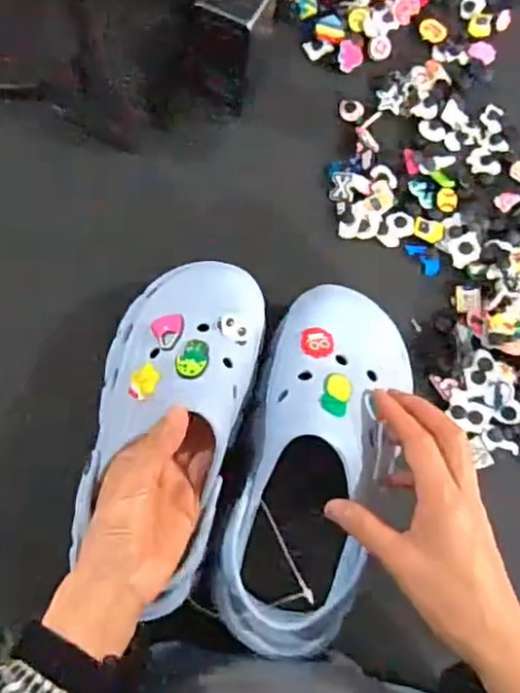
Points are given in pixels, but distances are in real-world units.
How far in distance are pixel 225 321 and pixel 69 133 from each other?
0.290m

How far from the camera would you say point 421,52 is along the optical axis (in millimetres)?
612

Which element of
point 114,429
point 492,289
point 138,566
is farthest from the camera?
point 492,289

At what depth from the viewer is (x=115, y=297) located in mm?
616

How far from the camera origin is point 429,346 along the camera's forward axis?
0.552 metres

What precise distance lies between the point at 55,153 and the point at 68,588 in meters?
0.410

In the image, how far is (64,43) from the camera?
1.898ft

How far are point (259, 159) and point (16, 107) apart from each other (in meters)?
0.247

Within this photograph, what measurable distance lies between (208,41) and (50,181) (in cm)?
21.1

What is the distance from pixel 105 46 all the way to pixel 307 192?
0.819 ft

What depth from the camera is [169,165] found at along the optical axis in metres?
0.609

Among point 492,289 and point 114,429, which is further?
point 492,289

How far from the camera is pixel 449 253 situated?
1.869 ft

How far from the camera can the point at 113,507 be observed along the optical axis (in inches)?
15.56

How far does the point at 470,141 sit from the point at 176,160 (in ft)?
0.896

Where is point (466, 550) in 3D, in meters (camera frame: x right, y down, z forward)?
(0.112, 0.111, 0.395)

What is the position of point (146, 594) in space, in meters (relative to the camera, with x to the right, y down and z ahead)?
(-0.071, 0.148, 0.403)

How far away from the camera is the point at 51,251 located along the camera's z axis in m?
0.614

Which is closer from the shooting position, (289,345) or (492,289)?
(289,345)

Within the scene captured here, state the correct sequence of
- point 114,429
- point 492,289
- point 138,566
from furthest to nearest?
point 492,289, point 114,429, point 138,566

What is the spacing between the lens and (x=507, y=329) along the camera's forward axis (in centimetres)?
53.9

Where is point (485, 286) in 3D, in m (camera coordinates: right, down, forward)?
(0.185, -0.054, 0.562)
